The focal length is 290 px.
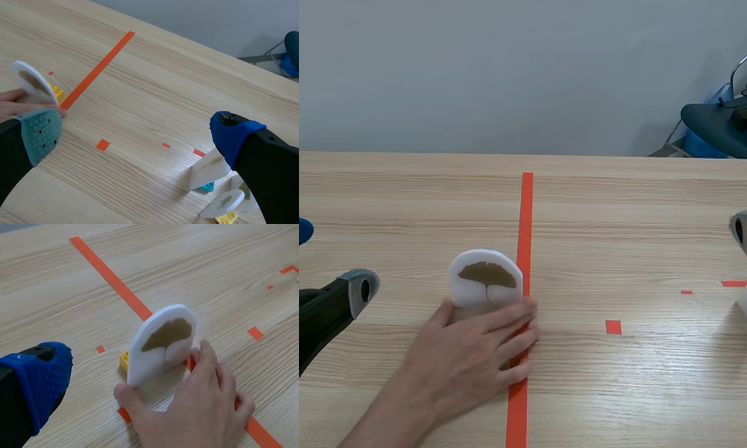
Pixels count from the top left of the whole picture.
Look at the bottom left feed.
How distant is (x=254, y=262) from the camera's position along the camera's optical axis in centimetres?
52.3

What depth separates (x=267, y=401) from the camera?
1.097 ft

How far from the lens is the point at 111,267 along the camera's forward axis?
468 millimetres

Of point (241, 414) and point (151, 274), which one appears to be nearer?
point (241, 414)

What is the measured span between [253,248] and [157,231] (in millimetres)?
188

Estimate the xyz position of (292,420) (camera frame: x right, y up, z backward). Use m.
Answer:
(0.166, -0.098, -0.321)

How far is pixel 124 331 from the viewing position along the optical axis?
383mm

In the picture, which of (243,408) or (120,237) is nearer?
(243,408)

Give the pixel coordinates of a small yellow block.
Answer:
(125, 359)

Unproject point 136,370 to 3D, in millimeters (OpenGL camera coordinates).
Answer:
(-14, -37, -304)

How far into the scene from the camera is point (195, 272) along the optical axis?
48.2 cm

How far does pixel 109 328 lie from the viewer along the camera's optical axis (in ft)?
1.26

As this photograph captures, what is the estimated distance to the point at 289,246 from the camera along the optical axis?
572mm

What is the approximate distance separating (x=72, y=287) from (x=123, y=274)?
8.2 cm

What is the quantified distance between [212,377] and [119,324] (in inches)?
6.13

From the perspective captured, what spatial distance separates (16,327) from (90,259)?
171 mm

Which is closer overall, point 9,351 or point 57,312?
point 9,351

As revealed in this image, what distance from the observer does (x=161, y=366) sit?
0.33 meters
